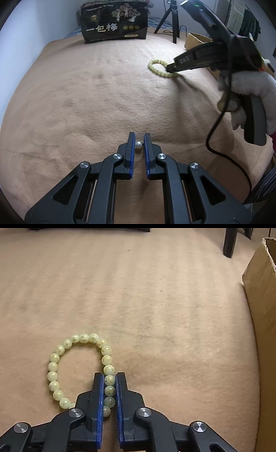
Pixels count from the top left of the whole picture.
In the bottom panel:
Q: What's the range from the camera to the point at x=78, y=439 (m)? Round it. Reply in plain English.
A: The estimated depth of the point at x=78, y=439 from the camera is 0.06 meters.
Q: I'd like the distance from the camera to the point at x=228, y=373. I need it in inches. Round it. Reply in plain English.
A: From where the picture was taken, the point at x=228, y=373 is about 5 inches away.
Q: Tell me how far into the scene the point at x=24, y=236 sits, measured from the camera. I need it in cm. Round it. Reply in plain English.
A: The estimated depth of the point at x=24, y=236 from the camera is 22 centimeters.
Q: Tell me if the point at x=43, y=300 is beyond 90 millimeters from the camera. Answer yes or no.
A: Yes
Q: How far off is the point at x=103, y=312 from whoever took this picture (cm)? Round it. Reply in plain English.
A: In camera coordinates, the point at x=103, y=312 has a depth of 15 centimeters.
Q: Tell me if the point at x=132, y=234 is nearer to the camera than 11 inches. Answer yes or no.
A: Yes
